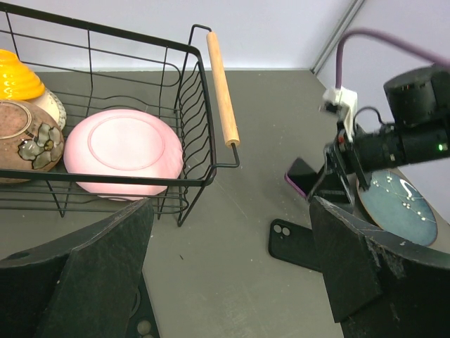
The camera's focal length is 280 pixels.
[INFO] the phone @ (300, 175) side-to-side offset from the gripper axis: Right: 12.5cm.
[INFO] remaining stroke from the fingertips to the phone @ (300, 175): 22.7cm.
